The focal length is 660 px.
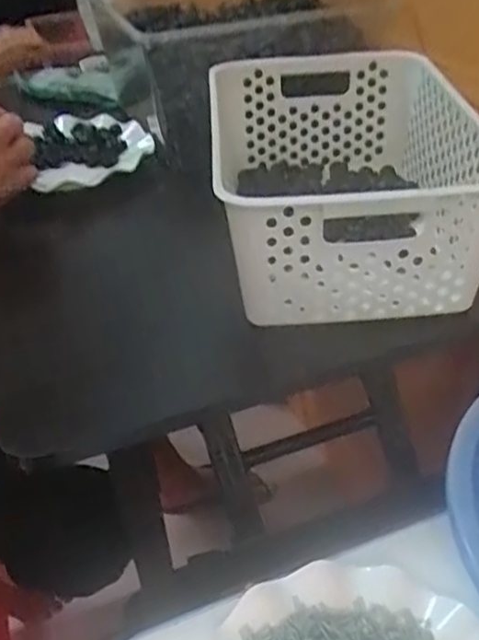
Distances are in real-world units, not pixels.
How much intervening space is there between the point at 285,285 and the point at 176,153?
34.5 centimetres

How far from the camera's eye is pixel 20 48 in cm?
146.2

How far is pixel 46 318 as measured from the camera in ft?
2.55

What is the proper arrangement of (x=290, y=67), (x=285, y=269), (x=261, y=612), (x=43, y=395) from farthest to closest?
1. (x=43, y=395)
2. (x=290, y=67)
3. (x=285, y=269)
4. (x=261, y=612)

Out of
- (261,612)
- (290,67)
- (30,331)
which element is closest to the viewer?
(261,612)

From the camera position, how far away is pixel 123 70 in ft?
3.46

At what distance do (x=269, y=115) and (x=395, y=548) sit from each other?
46.6cm

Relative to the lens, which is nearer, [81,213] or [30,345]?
[81,213]

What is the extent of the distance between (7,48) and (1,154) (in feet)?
2.99

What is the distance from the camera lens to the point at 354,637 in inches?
15.23

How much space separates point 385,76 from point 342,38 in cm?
14.6

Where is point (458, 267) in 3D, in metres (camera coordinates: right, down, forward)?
(0.157, -0.037, 0.478)

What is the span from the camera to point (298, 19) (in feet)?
2.54

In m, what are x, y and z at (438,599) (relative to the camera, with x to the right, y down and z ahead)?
(0.125, 0.176, 0.405)

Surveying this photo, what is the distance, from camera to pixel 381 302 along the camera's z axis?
495mm

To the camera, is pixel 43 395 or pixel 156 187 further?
pixel 43 395

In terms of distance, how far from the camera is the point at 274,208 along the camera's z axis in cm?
44.2

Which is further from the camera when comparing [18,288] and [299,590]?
[18,288]

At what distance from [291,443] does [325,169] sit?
30.8 centimetres

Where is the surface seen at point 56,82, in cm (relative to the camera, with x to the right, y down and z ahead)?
(-27.2, -35.1, 101.6)

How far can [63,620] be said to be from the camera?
105.9 cm

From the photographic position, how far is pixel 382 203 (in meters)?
0.43

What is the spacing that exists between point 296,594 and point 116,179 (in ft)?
1.65
